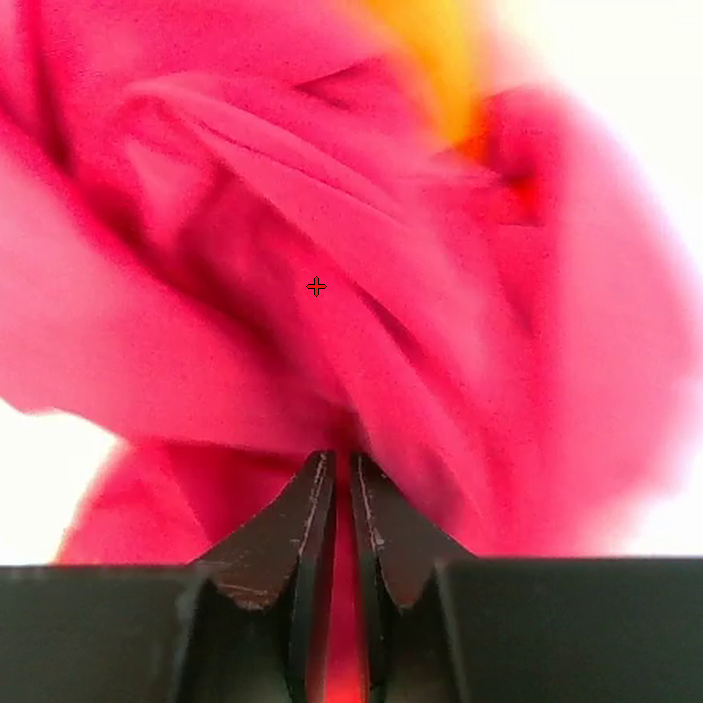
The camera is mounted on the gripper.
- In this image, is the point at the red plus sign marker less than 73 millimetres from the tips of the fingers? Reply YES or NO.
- YES
